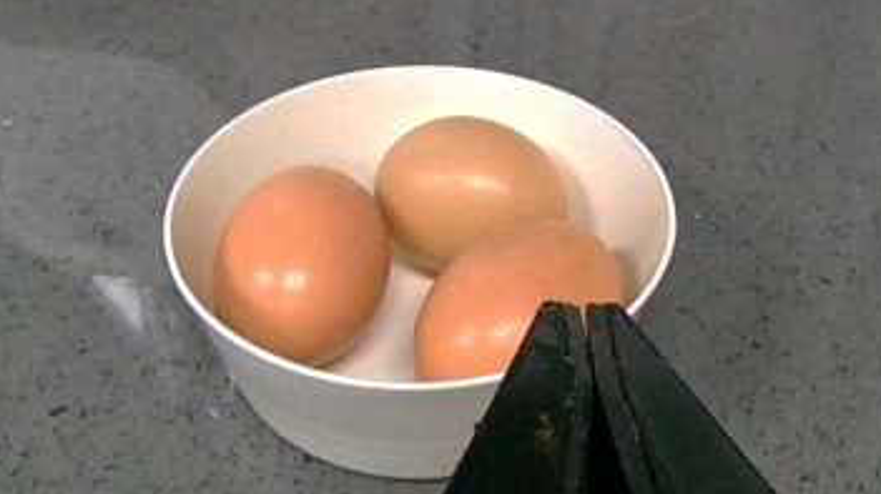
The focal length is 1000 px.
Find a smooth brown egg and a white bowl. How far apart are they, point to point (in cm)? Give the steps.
Smooth brown egg: at (460, 181), depth ≈ 24.9 cm
White bowl: at (360, 409), depth ≈ 19.3 cm
Offset in the image plane ≈ 4.4 cm
Depth offset = 24.9 - 19.3 = 5.6 cm
Distance = √(offset in the image plane² + depth offset²) = √(4.4² + 5.6²) = 7.1 cm
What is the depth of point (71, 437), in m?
0.231
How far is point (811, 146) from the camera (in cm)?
34.0
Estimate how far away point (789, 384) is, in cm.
24.7
